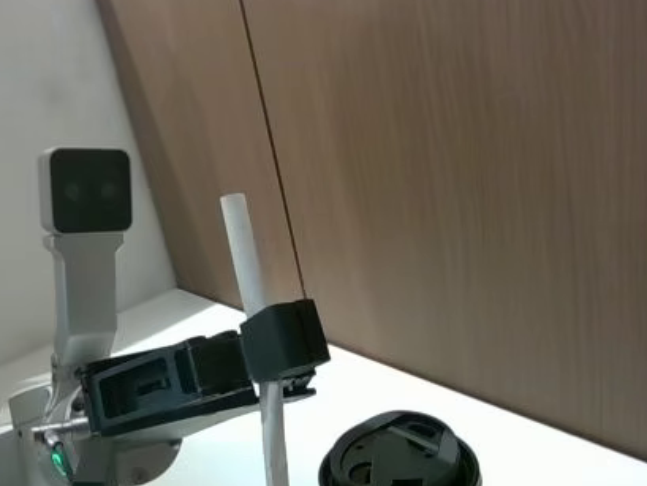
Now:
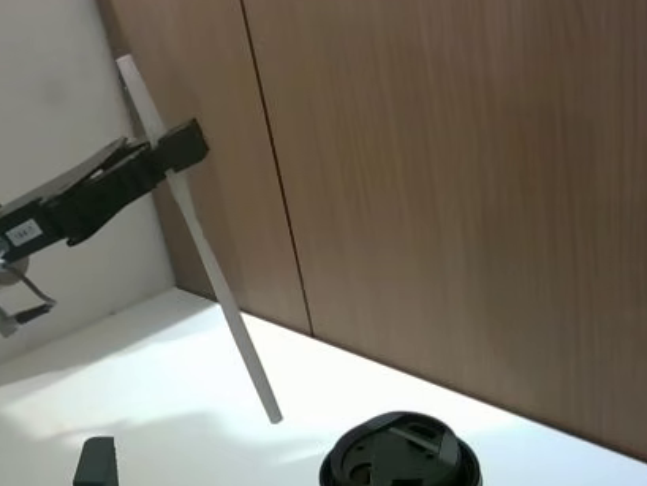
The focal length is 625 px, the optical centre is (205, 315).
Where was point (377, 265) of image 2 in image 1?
[377, 264]
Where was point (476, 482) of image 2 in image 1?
[476, 481]
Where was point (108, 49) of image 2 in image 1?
[107, 48]
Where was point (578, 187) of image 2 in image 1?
[577, 186]
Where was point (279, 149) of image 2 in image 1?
[278, 149]
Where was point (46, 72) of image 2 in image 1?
[46, 72]
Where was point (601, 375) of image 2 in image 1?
[601, 375]
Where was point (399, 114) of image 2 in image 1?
[398, 114]
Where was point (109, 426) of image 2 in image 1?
hidden
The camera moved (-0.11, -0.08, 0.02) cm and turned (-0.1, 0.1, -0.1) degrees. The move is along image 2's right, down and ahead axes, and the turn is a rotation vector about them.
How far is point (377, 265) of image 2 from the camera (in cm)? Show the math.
Match in image 1: (377, 264)
Lens distortion: small
Without the rotation = (377, 264) rotated by (0.1, -0.1, 0.1) degrees = (376, 263)
Disparity in y = 263 - 265 = -2 px, too small to triangulate
Depth: about 60.2 cm
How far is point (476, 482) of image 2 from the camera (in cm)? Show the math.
Match in image 1: (476, 481)
Lens distortion: small
Without the rotation = (476, 481) rotated by (0.1, -0.1, 0.1) degrees = (474, 480)
Disparity in x = 474 - 476 = -2 px, too small to triangulate
Depth: about 32.4 cm
